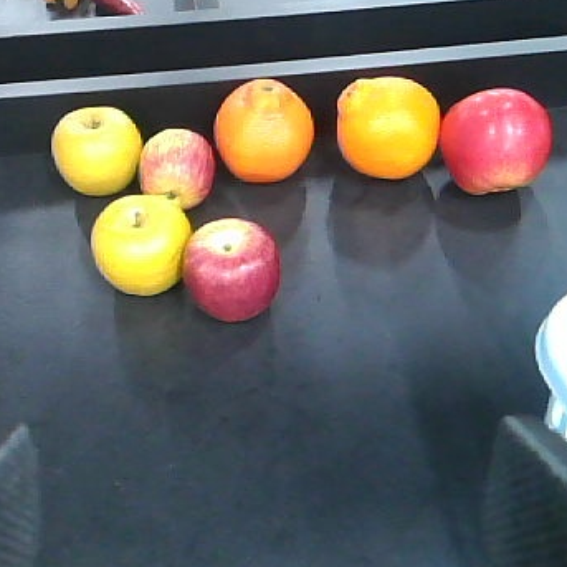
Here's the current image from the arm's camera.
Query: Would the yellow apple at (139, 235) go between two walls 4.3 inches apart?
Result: Yes
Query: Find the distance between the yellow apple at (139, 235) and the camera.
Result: Close to 62.9 centimetres.
